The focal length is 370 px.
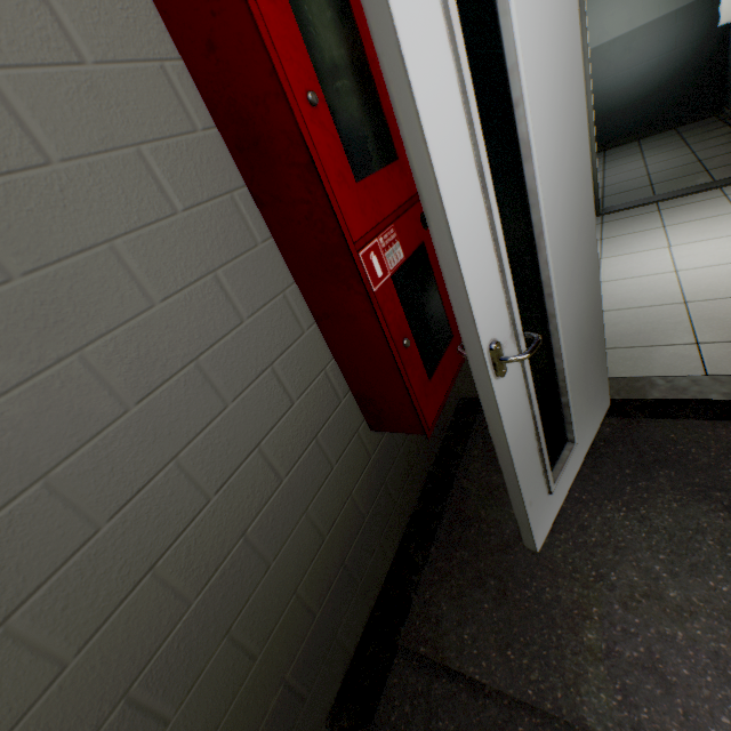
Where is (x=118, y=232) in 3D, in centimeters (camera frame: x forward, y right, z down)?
(85, -58, -31)

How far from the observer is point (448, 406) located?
2.38 meters

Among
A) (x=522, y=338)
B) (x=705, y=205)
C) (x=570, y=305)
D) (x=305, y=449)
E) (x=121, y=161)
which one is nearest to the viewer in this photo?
(x=121, y=161)

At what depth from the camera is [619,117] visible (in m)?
6.42

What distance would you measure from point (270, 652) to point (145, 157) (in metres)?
1.47

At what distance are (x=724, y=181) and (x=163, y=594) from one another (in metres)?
5.59

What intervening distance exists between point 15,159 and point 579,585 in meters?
2.05

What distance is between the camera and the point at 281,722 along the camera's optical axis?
3.86 ft

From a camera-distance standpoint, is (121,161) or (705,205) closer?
(121,161)

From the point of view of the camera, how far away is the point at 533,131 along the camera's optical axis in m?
1.10

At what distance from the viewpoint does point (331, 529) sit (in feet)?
4.63

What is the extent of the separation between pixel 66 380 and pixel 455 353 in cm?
145

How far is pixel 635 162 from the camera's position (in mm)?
5457

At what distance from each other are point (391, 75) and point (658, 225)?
4.01 metres

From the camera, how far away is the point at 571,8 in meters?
1.17

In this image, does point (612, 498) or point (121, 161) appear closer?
point (121, 161)

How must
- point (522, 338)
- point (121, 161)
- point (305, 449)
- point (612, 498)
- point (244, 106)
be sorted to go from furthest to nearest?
point (612, 498) → point (305, 449) → point (522, 338) → point (244, 106) → point (121, 161)

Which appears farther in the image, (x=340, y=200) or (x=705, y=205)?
(x=705, y=205)

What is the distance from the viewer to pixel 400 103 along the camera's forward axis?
0.78 metres

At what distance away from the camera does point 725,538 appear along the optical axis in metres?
1.33

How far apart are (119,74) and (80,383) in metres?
0.73

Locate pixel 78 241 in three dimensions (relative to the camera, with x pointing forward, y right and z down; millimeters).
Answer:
(788, -619, -267)

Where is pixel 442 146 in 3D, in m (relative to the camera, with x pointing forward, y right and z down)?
(0.83, 0.17, -0.50)
